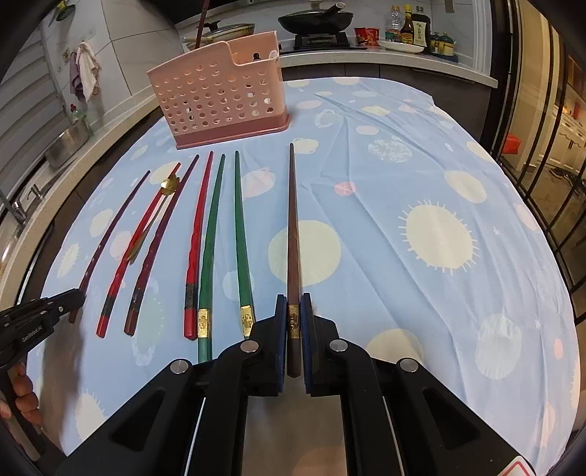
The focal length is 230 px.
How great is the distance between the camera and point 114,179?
308 millimetres

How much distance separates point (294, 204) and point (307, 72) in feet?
2.194

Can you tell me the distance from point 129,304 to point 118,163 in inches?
15.61

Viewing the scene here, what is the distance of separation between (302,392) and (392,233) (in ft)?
0.403

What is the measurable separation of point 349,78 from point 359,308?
51.7 cm

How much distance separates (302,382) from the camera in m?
0.107

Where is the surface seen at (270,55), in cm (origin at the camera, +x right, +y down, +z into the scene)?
(-3.2, -25.2, 22.0)

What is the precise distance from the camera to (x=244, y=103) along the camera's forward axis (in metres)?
0.250

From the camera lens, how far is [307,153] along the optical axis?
234 mm

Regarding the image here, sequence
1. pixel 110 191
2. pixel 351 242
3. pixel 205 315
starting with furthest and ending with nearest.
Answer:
1. pixel 110 191
2. pixel 351 242
3. pixel 205 315

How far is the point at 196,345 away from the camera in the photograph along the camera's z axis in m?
0.126

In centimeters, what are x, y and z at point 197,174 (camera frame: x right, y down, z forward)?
(-11.6, -8.6, 24.5)

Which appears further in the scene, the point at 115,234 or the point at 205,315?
the point at 115,234

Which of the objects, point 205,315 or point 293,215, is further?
point 293,215

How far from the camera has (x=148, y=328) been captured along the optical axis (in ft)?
0.446

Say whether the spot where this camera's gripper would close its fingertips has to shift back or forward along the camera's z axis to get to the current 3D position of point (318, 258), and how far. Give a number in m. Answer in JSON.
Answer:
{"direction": "forward", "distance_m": 0.025}

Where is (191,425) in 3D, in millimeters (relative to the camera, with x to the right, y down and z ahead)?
(-30, 52, 45)

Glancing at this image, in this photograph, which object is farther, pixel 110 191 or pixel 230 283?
pixel 110 191

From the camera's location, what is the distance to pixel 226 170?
0.781 feet

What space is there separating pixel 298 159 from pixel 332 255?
12.4 cm

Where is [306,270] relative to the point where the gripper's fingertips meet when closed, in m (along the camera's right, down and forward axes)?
(0.007, -0.021, 0.020)

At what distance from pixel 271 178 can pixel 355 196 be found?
83mm

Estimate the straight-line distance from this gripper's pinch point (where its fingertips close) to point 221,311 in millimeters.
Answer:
51

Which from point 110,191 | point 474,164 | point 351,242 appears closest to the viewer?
point 351,242

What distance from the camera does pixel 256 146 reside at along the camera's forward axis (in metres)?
0.263

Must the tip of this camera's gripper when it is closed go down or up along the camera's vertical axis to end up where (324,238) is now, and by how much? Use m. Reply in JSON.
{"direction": "up", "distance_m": 0.042}

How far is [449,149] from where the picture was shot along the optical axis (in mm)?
218
